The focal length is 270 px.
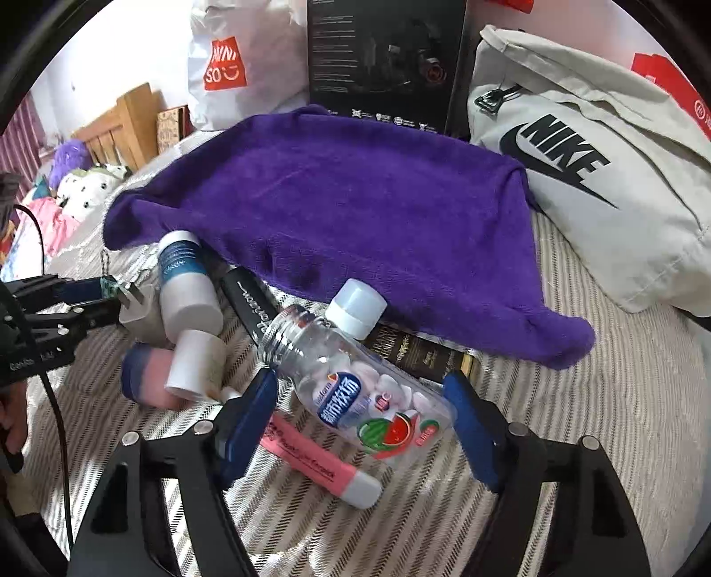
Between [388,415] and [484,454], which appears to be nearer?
[484,454]

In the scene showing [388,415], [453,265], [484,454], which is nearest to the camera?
[484,454]

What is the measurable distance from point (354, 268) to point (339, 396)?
0.060 metres

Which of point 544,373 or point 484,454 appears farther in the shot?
point 544,373

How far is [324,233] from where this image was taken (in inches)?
7.38

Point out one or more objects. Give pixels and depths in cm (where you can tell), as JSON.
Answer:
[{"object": "white cap", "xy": [355, 306], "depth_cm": 11.8}, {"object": "white-and-blue balm bottle", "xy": [189, 284], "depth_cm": 12.6}, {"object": "pink tube", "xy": [320, 461], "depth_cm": 10.0}, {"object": "wooden headboard", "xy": [120, 128]}, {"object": "clear candy bottle", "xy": [362, 390]}]

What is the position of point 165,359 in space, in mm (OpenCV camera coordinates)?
(-106, 31, 117)

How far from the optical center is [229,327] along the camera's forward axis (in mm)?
148

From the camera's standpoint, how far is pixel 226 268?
171 millimetres

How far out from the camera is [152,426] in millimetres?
107

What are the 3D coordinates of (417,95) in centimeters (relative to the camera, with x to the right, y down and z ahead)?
(7.1, -26.3, 27.1)

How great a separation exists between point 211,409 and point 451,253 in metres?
0.177

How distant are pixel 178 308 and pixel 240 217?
11.0cm

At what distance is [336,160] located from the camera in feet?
0.832

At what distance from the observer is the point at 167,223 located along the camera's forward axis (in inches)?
6.50

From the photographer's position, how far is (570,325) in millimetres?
108

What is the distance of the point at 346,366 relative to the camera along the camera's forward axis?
96 mm

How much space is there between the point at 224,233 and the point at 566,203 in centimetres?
27.2
